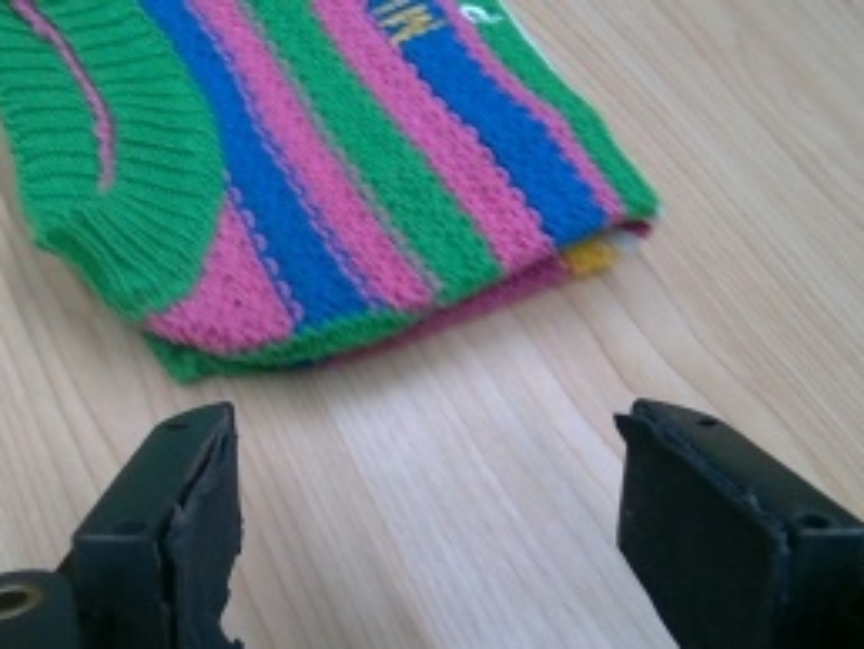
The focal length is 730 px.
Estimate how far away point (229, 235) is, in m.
0.16
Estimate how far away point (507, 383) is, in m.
0.17
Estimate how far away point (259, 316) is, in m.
0.15
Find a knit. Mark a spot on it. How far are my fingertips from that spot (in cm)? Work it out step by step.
Where the fingertips would meet: pixel (428, 443), depth ≈ 11.2 cm
Knit: pixel (319, 172), depth ≈ 16.8 cm
Ahead = object depth - fingertip depth = 16.8 - 11.2 = 5.6 cm
Right of the fingertips ≈ -2.1 cm
Down from the fingertips ≈ -5.9 cm
Total distance = √(ahead² + right² + down²) = √(5.6² + (-2.1)² + (-5.9)²) = 8.4 cm
